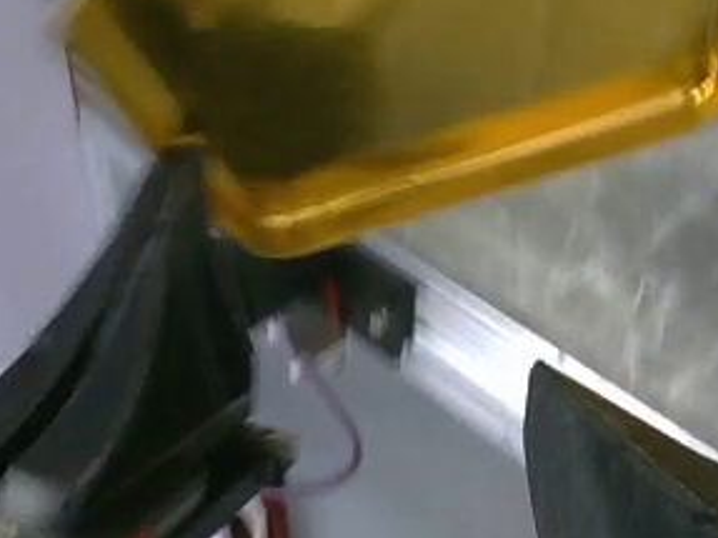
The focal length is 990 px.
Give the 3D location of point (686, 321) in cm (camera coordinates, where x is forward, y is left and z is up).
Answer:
(45.8, -14.7, -2.4)

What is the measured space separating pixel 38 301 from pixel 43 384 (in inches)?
26.35

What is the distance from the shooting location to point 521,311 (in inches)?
21.28

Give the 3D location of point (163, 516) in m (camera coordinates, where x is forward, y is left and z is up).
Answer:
(0.256, 0.052, -0.065)

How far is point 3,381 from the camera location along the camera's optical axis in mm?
267

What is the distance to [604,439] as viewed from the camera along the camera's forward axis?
113 mm

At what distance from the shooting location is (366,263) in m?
0.614

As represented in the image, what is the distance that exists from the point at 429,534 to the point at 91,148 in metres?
0.434

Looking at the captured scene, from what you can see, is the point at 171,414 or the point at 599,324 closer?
the point at 171,414

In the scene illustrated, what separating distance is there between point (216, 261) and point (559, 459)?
0.188 meters

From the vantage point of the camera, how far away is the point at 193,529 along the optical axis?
0.269m

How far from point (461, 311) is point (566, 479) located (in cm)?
45.0

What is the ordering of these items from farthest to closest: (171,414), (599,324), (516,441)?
(516,441) → (599,324) → (171,414)

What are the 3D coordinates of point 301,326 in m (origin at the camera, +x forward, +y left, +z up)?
(0.675, 0.041, -0.039)

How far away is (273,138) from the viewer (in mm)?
296

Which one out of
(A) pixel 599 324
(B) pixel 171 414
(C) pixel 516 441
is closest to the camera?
(B) pixel 171 414

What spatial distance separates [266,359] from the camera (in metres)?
0.796

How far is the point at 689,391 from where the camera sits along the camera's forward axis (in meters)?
0.478

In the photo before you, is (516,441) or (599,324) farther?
(516,441)

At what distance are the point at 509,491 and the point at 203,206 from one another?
39.3 cm

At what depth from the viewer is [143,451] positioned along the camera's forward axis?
26.3cm

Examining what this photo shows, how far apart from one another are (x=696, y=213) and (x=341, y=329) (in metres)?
0.291
